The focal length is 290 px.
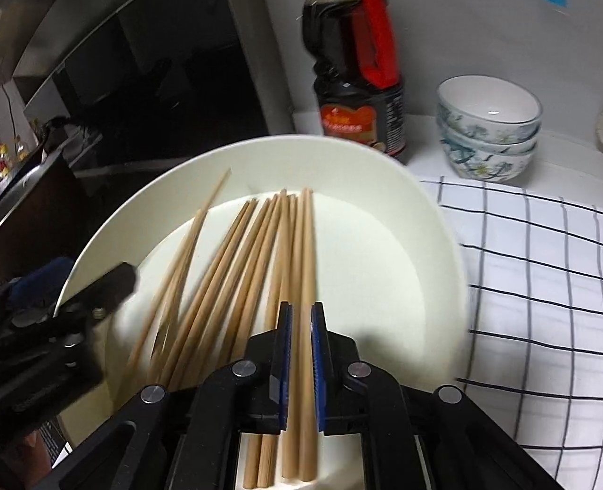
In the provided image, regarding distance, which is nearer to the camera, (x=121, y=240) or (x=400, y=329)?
(x=400, y=329)

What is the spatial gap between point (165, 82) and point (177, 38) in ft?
0.252

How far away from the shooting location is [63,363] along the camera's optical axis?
0.242 ft

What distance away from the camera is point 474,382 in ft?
0.496

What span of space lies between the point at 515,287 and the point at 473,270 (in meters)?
0.041

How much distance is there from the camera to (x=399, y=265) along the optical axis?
0.657 ft

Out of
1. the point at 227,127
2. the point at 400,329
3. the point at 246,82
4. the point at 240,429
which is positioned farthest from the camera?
the point at 227,127

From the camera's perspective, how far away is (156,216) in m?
0.264

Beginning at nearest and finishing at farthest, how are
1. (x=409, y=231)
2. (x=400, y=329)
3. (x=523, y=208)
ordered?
1. (x=400, y=329)
2. (x=409, y=231)
3. (x=523, y=208)

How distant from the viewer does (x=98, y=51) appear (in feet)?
1.024

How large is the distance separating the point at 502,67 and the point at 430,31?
98 millimetres

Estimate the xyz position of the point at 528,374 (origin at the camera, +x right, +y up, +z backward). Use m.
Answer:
(0.159, -0.090, -0.141)

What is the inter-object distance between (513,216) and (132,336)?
1.170 feet

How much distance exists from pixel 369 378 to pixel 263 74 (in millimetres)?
352

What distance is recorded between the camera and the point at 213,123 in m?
0.368

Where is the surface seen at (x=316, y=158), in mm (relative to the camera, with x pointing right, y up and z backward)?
(13, 75, -245)

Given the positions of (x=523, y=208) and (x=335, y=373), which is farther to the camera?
(x=523, y=208)

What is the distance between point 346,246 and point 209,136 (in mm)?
286

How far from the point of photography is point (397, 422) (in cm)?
5.8

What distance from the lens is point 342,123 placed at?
0.899 feet

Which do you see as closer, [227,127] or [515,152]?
[515,152]

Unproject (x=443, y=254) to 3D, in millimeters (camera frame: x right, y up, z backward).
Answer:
(78, -5, -145)

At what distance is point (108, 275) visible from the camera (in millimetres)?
123
